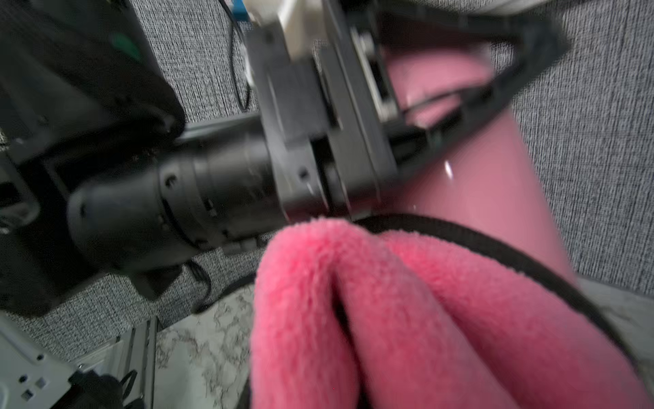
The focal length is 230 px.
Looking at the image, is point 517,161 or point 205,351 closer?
point 517,161

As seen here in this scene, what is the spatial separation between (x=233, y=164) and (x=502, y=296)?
0.093 meters

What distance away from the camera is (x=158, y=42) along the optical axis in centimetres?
47.8

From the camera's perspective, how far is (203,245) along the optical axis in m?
0.099

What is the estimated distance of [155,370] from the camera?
1.426 feet

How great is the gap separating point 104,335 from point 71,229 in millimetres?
626

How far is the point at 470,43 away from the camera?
7.5 cm

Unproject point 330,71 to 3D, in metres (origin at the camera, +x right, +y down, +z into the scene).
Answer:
(0.004, -0.035, 0.068)

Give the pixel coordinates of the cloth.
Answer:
(389, 319)

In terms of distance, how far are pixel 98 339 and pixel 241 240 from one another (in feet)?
2.192

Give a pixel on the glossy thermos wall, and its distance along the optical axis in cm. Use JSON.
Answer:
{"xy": [496, 184], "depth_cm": 7.4}

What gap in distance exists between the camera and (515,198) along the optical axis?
7.4cm

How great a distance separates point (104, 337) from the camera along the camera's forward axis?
51.2cm

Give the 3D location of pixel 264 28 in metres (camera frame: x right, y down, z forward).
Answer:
(-0.019, -0.056, 0.080)

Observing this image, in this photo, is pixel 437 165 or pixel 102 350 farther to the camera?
pixel 102 350

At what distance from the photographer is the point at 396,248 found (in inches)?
2.70

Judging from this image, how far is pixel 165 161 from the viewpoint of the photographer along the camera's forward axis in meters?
0.094

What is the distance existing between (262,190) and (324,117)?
3.5 cm

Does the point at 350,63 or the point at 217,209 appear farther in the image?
the point at 217,209
